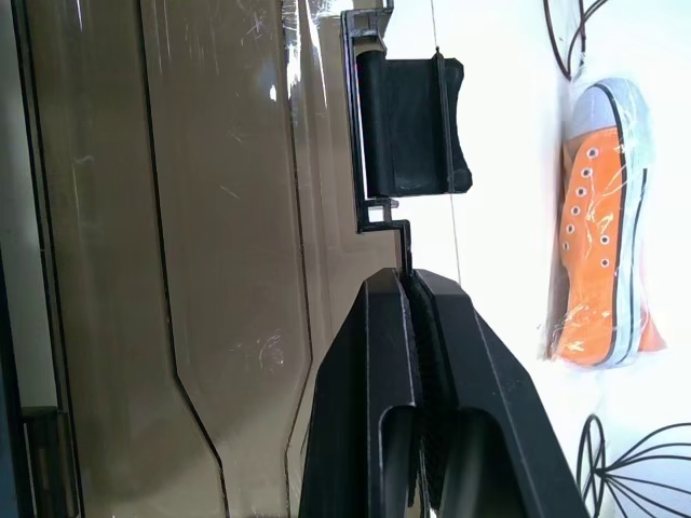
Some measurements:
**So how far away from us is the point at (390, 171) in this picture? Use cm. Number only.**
9.2

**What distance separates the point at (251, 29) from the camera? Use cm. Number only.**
12.1

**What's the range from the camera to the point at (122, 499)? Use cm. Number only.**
11.3

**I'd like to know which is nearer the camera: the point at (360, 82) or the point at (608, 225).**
point at (360, 82)

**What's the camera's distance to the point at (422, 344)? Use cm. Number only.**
7.4

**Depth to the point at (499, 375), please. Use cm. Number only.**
6.4

